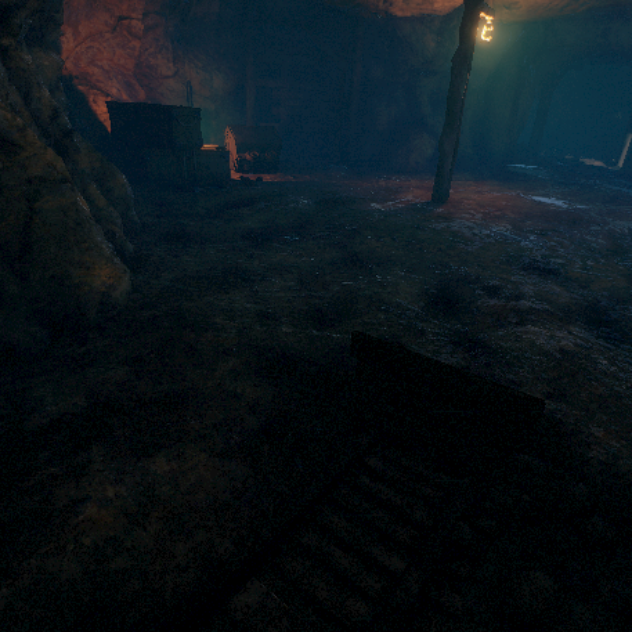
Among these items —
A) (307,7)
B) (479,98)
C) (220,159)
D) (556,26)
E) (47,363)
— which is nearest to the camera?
(47,363)

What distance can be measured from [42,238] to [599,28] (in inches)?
781

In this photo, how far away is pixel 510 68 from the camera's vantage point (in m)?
17.9

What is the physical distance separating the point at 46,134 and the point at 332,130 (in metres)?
11.2

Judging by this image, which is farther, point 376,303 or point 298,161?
point 298,161

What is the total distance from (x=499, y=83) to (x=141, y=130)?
14899 mm

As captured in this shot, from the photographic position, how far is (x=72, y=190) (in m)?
4.88

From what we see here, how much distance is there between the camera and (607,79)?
77.8 feet

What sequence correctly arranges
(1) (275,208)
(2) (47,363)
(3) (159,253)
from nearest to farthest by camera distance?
(2) (47,363)
(3) (159,253)
(1) (275,208)

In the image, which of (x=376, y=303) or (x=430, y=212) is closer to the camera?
(x=376, y=303)

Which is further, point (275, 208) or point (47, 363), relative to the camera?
point (275, 208)

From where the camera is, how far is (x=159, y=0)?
13.0m

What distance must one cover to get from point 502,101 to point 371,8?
9164 mm

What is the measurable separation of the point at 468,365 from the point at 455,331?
83cm

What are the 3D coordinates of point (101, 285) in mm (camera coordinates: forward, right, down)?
(4475, -2109, -295)

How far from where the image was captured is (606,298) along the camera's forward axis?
5.83 m

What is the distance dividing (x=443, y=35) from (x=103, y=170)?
12.7 meters

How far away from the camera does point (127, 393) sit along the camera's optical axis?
3475mm

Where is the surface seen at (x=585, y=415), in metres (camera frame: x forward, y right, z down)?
(3.25, 2.04, 0.75)

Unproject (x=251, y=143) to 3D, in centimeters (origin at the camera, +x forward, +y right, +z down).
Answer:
(1307, -186, -500)

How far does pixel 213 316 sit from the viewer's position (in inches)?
183

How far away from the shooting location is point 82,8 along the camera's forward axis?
1151 cm

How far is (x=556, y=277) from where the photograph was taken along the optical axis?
647 centimetres
